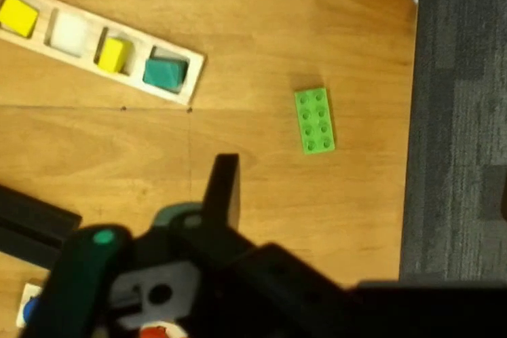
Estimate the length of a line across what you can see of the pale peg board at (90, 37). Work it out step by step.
Actual span ≈ 5.6 cm
Opposite edges: (80, 67), (99, 15)
Apparent span = √((99 - 80)² + (67 - 15)²) = 55 px
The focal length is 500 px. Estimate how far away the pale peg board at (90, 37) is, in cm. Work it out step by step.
Depth = focal length × actual span / apparent span = 500 × 5.6 / 55 = 50.9 cm
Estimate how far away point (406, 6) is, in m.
0.491
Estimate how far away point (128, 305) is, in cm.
10.6
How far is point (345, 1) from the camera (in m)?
0.491
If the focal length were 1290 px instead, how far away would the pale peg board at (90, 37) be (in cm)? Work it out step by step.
Depth = focal length × actual span / apparent span = 1290 × 5.6 / 55 = 131.3 cm
